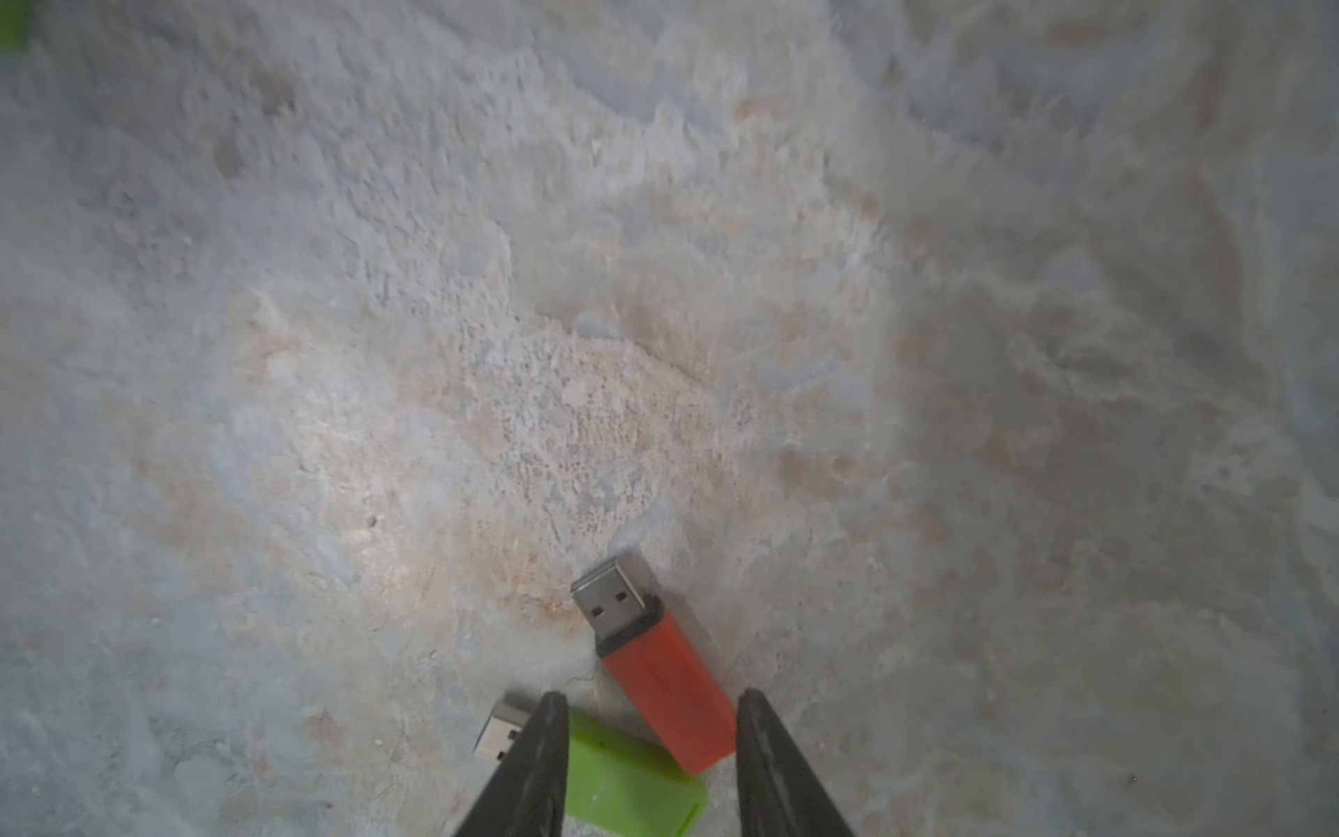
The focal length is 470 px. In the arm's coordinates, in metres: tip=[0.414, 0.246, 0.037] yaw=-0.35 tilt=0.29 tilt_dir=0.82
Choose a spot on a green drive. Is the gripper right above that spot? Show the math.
Green drive: pixel (630, 787)
Where the gripper would land: (648, 680)
Gap right in the picture ≈ -0.004 m
Gap up in the picture ≈ -0.028 m
Picture right, in the arm's axes = (cos(yaw), sin(yaw)) = (cos(-0.35), sin(-0.35)) = (0.939, -0.343)
Picture up, in the arm's axes = (-sin(yaw), cos(yaw)) = (0.343, 0.939)
Move = gap right · picture right + gap up · picture up = -0.004 · (0.939, -0.343) + (-0.028) · (0.343, 0.939) = (-0.013, -0.025) m
Target = tip + move = (0.414, 0.246) + (-0.013, -0.025) = (0.401, 0.221) m
Distance to move = √((-0.013)² + (-0.025)²) = 0.028 m
Lined up (within 0.02 m)? 0.028 ≥ 0.02, so no
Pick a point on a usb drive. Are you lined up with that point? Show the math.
Usb drive: pixel (663, 681)
Where the gripper would land: (648, 680)
Gap right in the picture ≈ 0.004 m
Gap up in the picture ≈ -0.001 m
Picture right, in the arm's axes = (cos(yaw), sin(yaw)) = (cos(-0.35), sin(-0.35)) = (0.939, -0.343)
Picture up, in the arm's axes = (-sin(yaw), cos(yaw)) = (0.343, 0.939)
Move = gap right · picture right + gap up · picture up = 0.004 · (0.939, -0.343) + (-0.001) · (0.343, 0.939) = (0.003, -0.002) m
Target = tip + move = (0.414, 0.246) + (0.003, -0.002) = (0.417, 0.244) m
Distance to move = √(0.003² + (-0.002)²) = 0.004 m
Lined up (within 0.02 m)? 0.004 < 0.02, so yes
